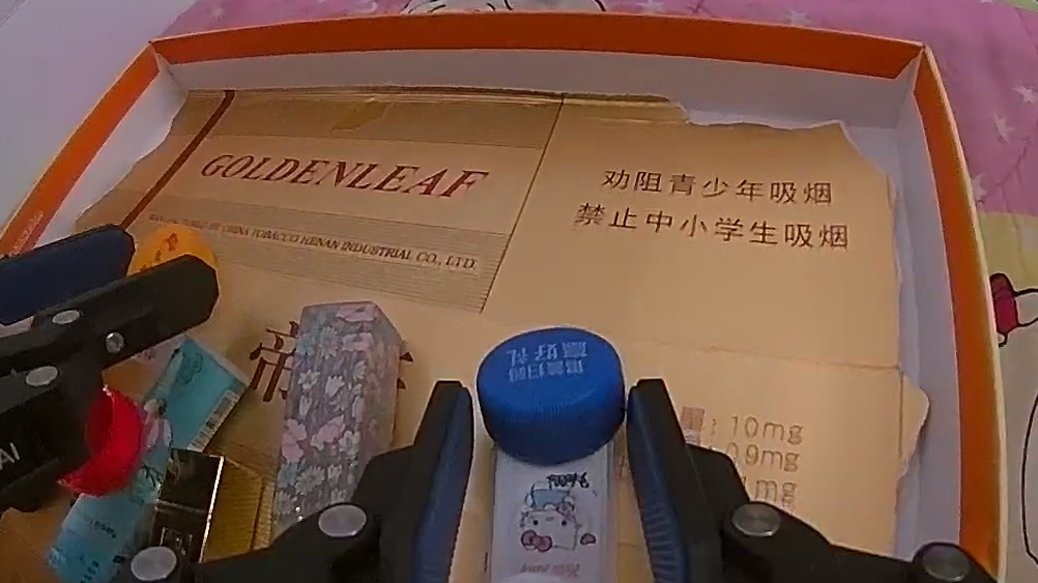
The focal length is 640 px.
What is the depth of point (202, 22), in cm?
30.1
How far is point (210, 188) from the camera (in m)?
0.206
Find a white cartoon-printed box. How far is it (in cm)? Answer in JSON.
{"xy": [550, 530], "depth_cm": 11.2}
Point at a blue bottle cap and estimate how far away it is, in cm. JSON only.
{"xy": [550, 392], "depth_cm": 11.9}
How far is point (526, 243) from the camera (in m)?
0.171
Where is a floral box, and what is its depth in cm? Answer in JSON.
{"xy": [340, 392], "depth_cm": 12.7}
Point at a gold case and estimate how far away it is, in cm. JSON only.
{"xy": [182, 505], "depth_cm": 11.8}
